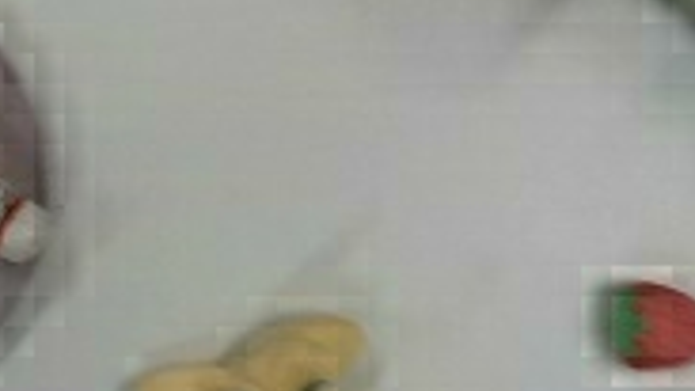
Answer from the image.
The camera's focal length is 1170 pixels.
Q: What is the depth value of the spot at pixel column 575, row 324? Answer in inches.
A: 25.3
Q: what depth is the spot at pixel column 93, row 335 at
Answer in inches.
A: 23.6
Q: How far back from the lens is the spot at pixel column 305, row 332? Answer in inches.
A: 23.7
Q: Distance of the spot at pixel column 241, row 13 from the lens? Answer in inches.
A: 24.7
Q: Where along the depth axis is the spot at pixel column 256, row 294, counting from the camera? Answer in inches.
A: 24.0
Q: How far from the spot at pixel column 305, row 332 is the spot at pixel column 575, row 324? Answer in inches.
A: 5.8
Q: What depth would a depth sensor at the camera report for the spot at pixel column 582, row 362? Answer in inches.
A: 25.3
